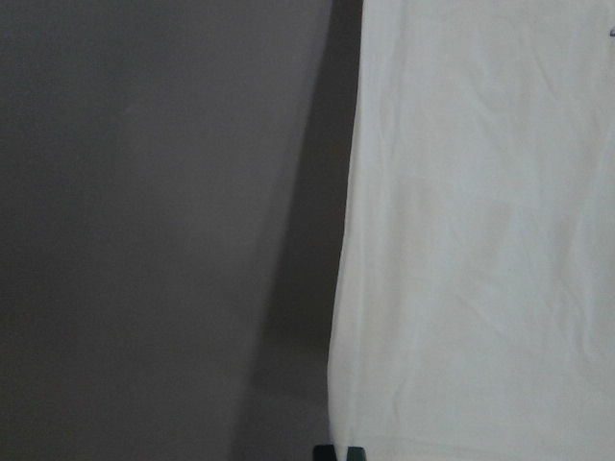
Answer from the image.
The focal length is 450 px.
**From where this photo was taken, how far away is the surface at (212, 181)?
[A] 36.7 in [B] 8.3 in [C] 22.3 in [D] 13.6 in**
B

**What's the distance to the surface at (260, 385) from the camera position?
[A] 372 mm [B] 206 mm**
B

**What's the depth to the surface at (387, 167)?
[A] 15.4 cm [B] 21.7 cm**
B

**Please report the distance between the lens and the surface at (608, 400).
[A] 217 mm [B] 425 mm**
A

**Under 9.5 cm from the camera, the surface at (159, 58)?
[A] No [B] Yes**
A

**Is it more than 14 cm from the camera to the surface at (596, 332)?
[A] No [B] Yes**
B

